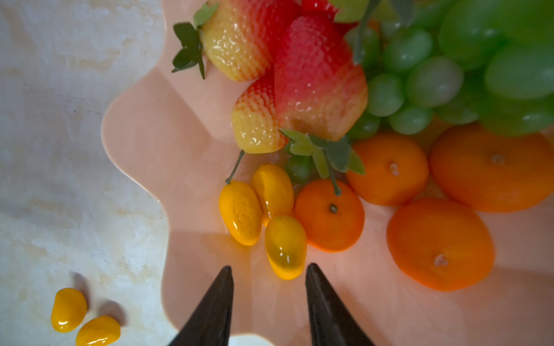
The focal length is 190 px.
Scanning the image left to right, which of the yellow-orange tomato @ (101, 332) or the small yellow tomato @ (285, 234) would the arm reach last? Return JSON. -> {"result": "the small yellow tomato"}
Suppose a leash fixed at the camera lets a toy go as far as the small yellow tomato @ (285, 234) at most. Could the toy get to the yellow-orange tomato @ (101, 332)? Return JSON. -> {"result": "no"}
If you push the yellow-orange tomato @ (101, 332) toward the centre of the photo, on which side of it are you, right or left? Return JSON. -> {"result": "left"}
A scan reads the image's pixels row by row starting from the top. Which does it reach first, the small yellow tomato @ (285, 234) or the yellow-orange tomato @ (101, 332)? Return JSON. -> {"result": "the small yellow tomato"}
